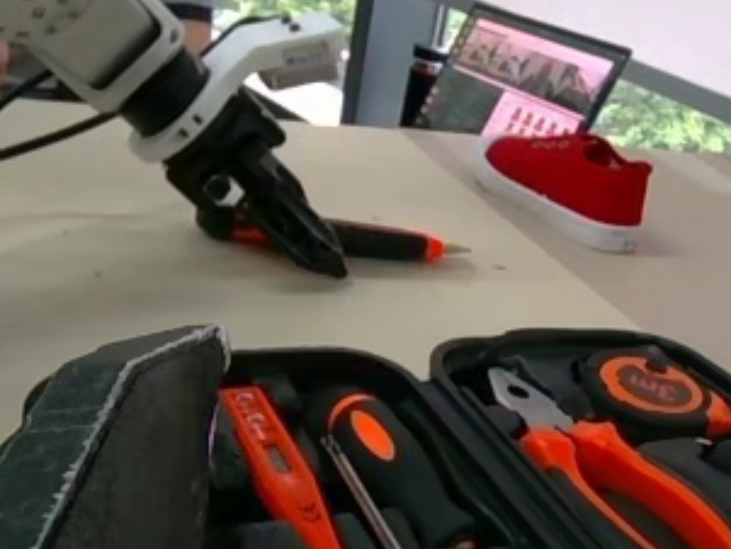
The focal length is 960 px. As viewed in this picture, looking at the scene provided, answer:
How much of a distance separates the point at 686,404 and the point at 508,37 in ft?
2.930

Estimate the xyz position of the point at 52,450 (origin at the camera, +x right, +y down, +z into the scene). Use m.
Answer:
(-0.021, 0.012, 0.067)

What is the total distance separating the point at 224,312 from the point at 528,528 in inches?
8.57

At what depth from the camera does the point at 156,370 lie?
8.3cm

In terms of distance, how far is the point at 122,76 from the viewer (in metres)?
0.464

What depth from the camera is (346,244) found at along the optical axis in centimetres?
53.7

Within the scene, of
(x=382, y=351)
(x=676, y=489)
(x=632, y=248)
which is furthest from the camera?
(x=632, y=248)

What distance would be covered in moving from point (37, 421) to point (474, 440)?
0.278m

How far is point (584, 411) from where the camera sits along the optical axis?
37.9cm

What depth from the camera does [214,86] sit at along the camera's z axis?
48.2cm

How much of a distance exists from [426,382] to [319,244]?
0.160m

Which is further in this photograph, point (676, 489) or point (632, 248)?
point (632, 248)

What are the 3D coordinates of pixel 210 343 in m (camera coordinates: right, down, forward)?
(-0.016, 0.007, 0.100)

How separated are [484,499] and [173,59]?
0.884ft

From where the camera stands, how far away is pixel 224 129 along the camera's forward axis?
0.492 meters

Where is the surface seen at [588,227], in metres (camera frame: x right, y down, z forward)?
(0.152, -0.032, 0.642)

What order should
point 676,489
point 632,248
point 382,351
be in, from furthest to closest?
point 632,248 → point 382,351 → point 676,489

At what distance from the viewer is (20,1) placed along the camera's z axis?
0.408 meters

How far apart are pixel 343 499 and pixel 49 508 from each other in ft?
0.849

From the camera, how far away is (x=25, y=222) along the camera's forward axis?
524mm

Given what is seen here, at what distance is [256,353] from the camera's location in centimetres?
36.4

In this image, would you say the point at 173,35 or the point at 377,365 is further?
the point at 173,35
